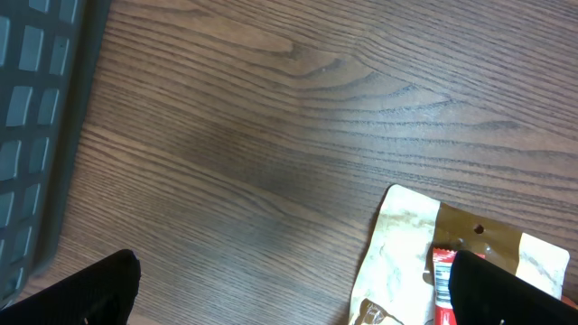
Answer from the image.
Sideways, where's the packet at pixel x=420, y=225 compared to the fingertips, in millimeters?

107 mm right

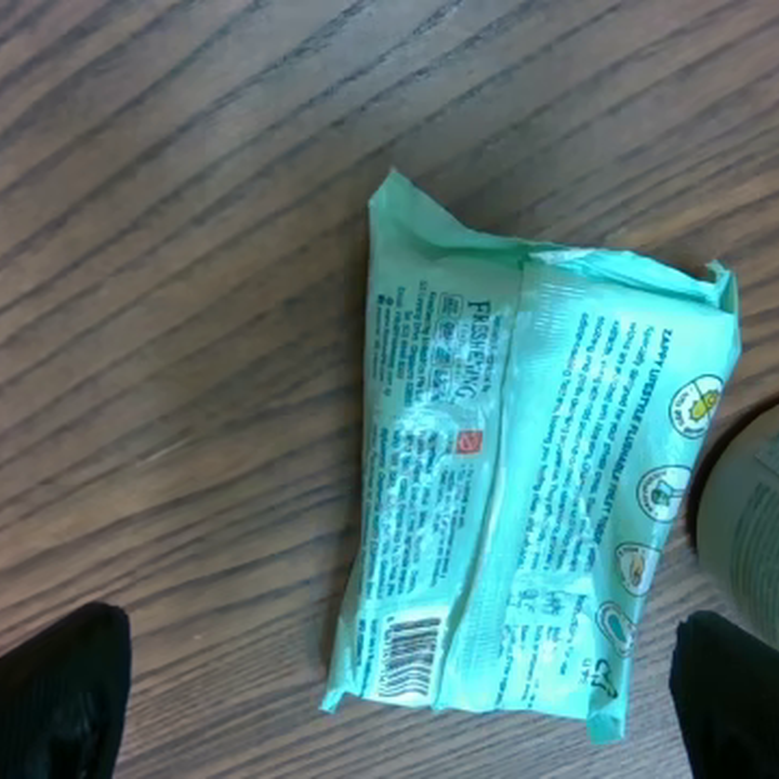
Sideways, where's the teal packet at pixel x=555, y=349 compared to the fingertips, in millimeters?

27 mm right

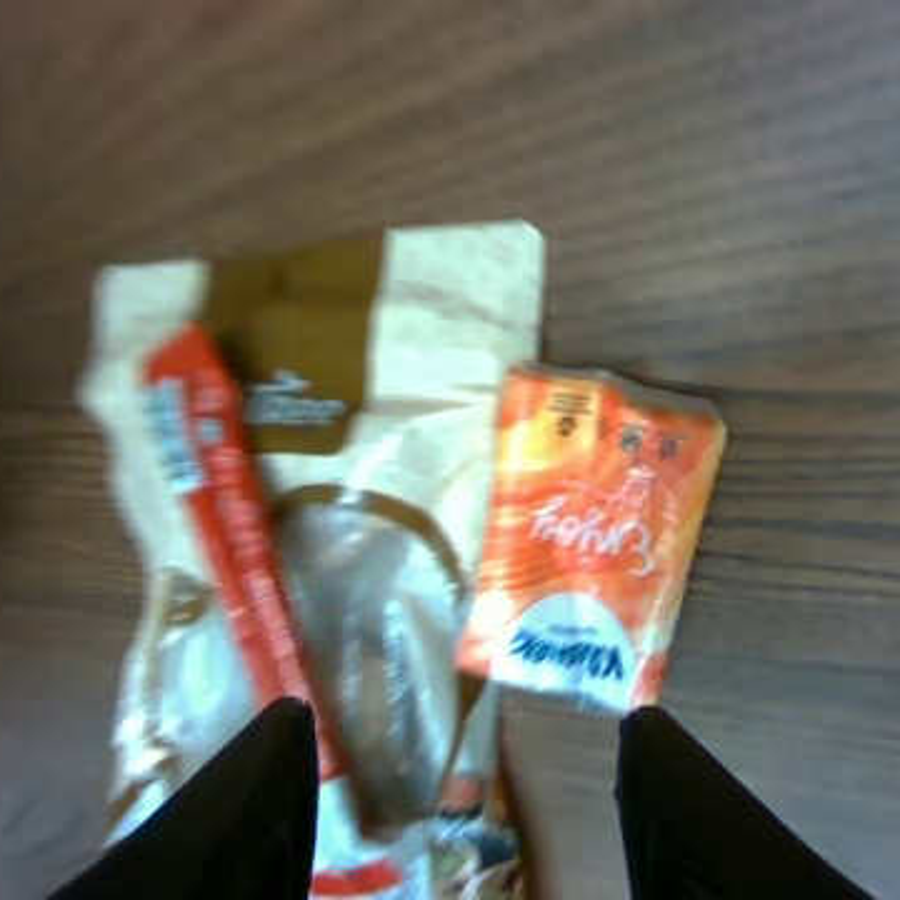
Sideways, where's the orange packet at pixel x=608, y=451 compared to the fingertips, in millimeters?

28 mm right

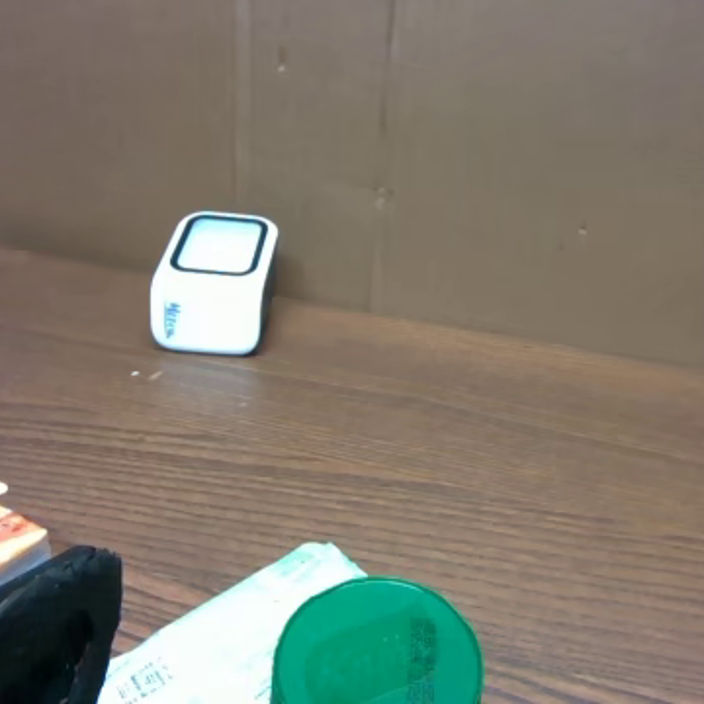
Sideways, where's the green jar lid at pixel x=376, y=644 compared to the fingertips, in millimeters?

16 mm left

